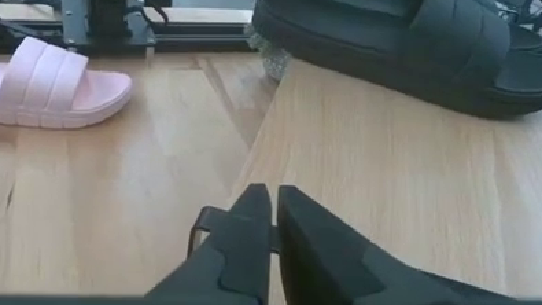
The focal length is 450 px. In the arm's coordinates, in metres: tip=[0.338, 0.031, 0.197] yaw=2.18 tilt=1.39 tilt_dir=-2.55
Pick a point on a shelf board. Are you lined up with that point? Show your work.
Shelf board: pixel (410, 182)
Going straight down, the gripper lands: below the picture
Gap right in the picture ≈ 0.094 m
Gap up in the picture ≈ 0.111 m
Picture right, in the arm's axes = (cos(yaw), sin(yaw)) = (cos(2.18), sin(2.18)) = (-0.572, 0.820)
Picture up, in the arm's axes = (-sin(yaw), cos(yaw)) = (-0.820, -0.572)
Move = gap right × picture right + gap up × picture up = 0.094 × (-0.572, 0.820) + 0.111 × (-0.820, -0.572) = (-0.145, 0.014) m
Goal = tip + move = (0.338, 0.031) + (-0.145, 0.014) = (0.193, 0.045) m
Distance to move = √((-0.145)² + 0.014²) = 0.146 m
Lined up (within 0.02 m)? 0.146 ≥ 0.02, so no
